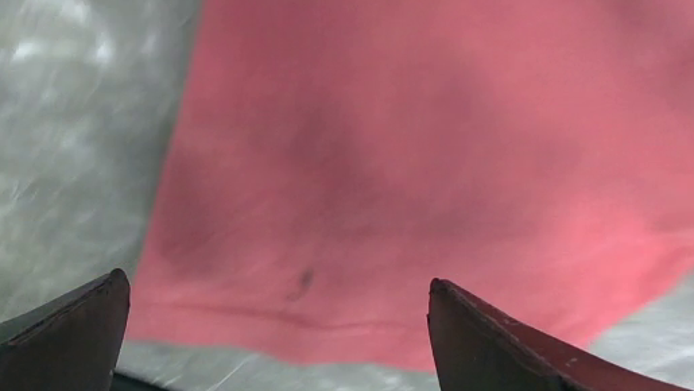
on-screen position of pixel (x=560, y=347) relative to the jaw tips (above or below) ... below
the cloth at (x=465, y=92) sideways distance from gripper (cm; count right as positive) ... 5.3
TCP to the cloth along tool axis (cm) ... 4.2
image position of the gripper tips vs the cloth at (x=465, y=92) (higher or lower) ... lower
